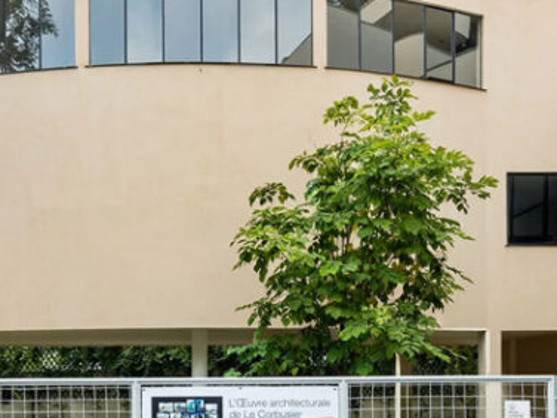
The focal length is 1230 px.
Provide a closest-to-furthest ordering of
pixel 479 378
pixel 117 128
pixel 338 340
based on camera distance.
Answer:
pixel 479 378 < pixel 338 340 < pixel 117 128

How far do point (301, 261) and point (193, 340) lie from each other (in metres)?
8.27

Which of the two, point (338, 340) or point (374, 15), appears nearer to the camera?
point (338, 340)

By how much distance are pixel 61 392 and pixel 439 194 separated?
4.47 m

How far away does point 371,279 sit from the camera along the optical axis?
1290 centimetres

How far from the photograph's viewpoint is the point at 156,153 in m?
19.8

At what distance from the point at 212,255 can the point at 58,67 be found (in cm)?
390

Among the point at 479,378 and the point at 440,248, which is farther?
the point at 440,248

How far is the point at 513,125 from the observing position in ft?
67.8

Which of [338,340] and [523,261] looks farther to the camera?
[523,261]

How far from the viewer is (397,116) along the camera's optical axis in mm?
13230

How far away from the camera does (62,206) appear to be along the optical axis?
19992 mm

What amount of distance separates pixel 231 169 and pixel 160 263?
6.02ft

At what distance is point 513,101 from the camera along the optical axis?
67.9 ft

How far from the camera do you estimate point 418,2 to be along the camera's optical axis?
20520 millimetres

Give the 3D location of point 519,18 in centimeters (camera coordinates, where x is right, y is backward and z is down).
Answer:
(411, -2079, -327)

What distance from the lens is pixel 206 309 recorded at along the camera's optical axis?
19.8 meters

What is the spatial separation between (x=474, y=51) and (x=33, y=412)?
12145 millimetres

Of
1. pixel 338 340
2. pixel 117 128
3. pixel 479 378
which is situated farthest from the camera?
pixel 117 128

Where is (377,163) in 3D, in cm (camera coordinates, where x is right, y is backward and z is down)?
(102, -1273, -47)

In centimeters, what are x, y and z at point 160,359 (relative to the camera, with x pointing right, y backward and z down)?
(-366, -3973, 473)

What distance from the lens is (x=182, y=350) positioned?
3977 cm

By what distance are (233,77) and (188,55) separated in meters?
0.79
